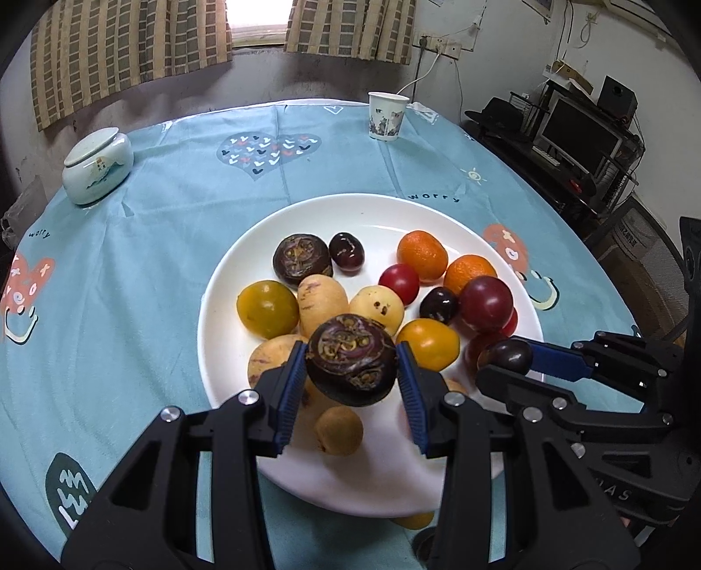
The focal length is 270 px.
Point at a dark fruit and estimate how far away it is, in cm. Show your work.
Position in the image: (351, 355)
Edge pixels: (307, 351), (396, 369)
Apparent size = sqrt((396 - 307)^2 + (369 - 351)^2) = 91 px
Actual size ≈ 3.8 cm
Depth = focal length * actual size / apparent size = 270 * 3.8 / 91 = 11.3 cm
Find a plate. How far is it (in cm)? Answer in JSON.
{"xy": [385, 479], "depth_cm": 12.4}
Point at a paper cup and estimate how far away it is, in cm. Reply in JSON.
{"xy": [388, 108], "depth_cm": 38.2}
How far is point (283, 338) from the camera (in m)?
0.15
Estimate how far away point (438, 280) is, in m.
0.23
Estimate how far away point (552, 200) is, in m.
0.76
